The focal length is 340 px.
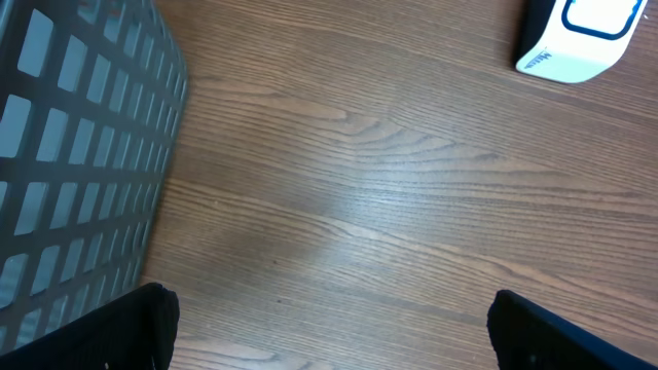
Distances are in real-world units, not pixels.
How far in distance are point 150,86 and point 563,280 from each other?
19.16 inches

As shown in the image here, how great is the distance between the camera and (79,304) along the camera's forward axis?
23.4 centimetres

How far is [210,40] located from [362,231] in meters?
0.279

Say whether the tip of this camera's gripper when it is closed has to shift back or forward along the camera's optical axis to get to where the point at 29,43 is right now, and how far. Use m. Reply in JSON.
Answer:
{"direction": "forward", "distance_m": 0.044}

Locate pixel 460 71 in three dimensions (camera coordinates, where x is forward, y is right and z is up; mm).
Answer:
(397, 154, 138)

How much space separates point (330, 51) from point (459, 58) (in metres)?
0.154

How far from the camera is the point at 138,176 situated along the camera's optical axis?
0.951ft

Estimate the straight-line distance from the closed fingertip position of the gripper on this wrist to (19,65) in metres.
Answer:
0.159

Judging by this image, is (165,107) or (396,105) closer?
(165,107)

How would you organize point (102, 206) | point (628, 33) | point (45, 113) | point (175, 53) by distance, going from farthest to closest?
point (628, 33) > point (175, 53) > point (102, 206) > point (45, 113)

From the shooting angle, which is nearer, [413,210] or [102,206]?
[102,206]

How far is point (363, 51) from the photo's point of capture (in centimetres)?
39.0

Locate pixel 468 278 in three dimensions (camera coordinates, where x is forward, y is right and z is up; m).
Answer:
(0.391, 0.161, -0.108)

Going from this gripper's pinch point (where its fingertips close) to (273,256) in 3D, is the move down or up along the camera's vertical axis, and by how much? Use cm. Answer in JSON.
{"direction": "down", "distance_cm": 4.5}

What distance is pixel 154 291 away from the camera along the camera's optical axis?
0.089 metres

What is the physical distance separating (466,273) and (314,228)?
0.612 feet

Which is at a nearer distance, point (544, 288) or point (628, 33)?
point (628, 33)

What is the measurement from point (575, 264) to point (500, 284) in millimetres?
98

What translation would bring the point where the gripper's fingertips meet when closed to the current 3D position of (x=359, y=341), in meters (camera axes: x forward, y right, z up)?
(0.285, 0.033, -0.144)

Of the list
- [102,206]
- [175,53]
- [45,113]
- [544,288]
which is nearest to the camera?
[45,113]

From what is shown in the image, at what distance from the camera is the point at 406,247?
387 millimetres

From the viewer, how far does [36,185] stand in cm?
16.4

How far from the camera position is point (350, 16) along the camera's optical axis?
39.0cm

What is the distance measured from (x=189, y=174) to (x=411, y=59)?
0.949ft

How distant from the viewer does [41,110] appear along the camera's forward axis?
0.509 ft

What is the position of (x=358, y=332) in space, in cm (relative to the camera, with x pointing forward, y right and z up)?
(38.1, 3.1, -16.7)

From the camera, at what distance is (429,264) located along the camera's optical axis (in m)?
0.388
